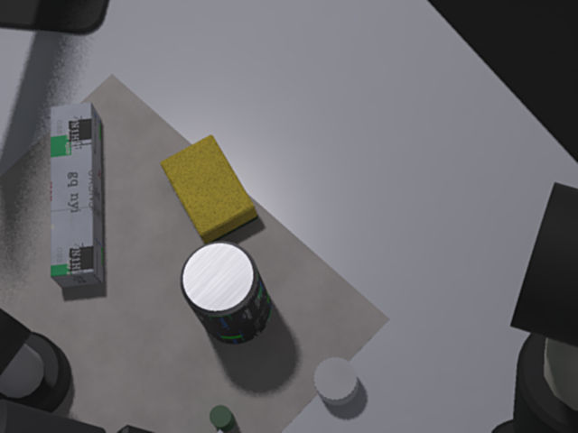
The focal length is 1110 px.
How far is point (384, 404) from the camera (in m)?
1.086
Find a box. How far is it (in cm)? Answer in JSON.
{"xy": [76, 196], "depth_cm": 116.4}
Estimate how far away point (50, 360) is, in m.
1.104
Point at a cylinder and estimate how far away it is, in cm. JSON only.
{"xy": [222, 418], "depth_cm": 107.1}
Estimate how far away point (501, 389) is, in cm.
107.9
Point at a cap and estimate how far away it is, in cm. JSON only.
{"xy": [336, 381], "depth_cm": 107.1}
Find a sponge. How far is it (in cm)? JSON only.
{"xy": [209, 189], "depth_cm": 115.3}
